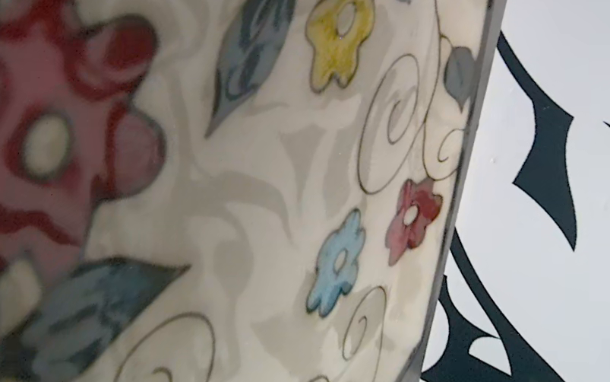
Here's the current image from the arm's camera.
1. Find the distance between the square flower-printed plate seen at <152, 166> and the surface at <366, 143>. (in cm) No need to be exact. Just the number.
9
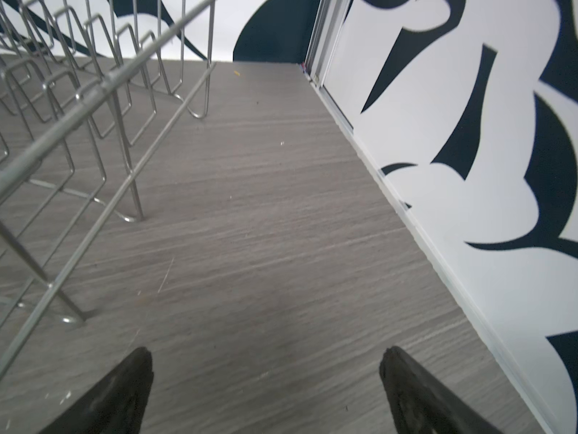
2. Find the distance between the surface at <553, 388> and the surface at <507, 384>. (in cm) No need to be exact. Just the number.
8
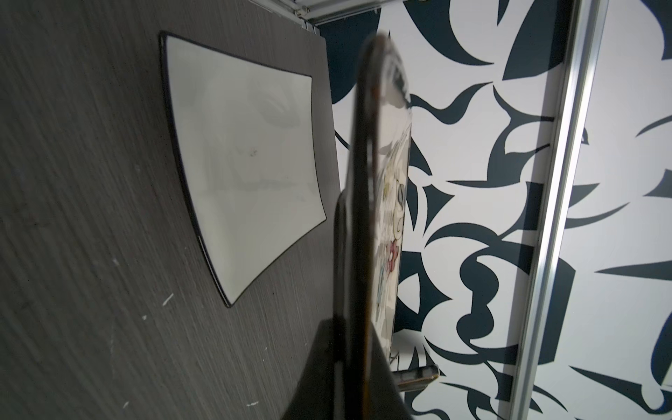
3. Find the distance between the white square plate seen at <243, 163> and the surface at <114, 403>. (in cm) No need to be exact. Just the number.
20
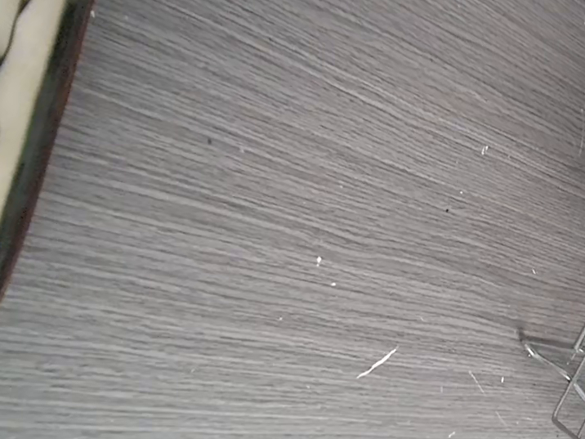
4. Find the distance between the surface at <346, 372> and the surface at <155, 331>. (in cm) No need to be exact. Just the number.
8
